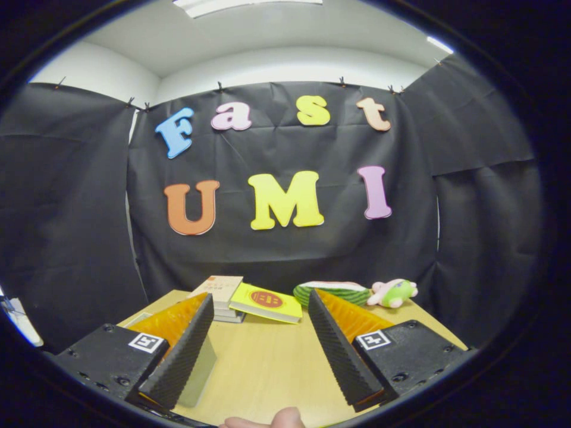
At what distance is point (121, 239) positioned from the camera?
2.862ft

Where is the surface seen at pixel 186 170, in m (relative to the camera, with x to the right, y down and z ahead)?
(-0.575, -0.301, 1.023)

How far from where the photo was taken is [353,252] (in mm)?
1004

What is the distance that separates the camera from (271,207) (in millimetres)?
1016

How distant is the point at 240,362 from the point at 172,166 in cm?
118.9

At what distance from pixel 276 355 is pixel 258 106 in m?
1.365

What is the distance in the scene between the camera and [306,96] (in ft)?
3.290

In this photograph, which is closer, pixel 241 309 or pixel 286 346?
pixel 286 346

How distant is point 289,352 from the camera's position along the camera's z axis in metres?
0.435

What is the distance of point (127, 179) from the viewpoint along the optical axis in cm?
97.5

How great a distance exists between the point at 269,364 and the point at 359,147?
3.860 ft

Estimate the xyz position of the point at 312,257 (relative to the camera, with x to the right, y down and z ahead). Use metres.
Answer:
(0.145, 0.259, 0.990)

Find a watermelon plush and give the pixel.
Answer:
(333, 292)

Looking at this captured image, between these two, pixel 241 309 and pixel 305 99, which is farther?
pixel 305 99

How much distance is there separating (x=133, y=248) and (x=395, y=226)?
164.3cm

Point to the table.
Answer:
[264, 369]

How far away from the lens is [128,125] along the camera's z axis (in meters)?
0.929

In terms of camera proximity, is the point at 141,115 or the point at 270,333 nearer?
the point at 270,333

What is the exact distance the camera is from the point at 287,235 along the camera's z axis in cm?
100.6

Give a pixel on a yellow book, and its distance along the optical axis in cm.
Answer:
(267, 303), 65.4 cm
